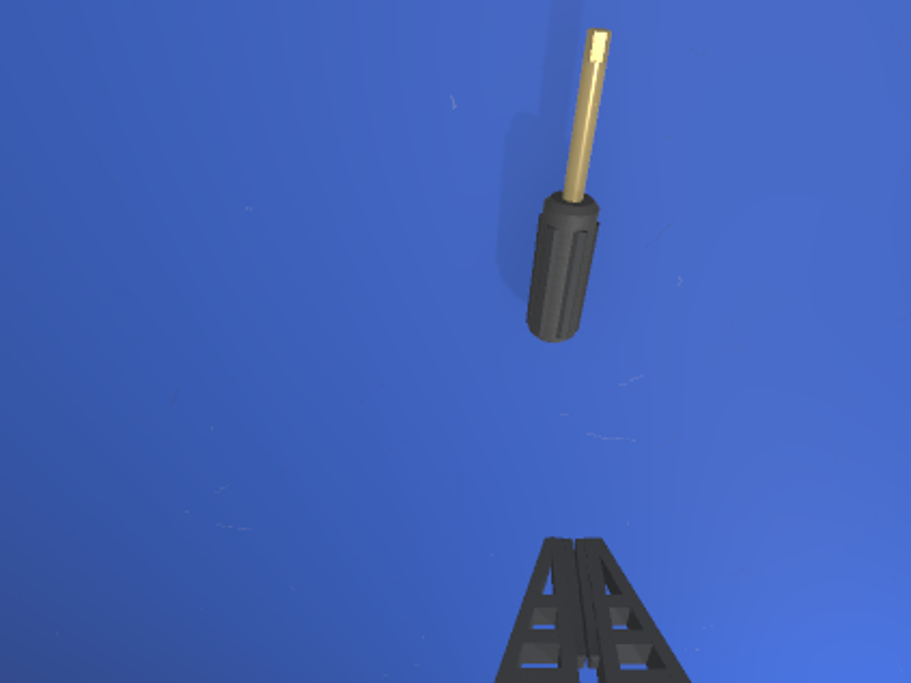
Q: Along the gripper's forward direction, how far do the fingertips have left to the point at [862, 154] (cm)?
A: 16.9 cm.
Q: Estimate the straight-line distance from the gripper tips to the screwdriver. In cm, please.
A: 15.2 cm.
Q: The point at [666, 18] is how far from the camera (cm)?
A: 20.9 cm.
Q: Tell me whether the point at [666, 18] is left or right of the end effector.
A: Right.
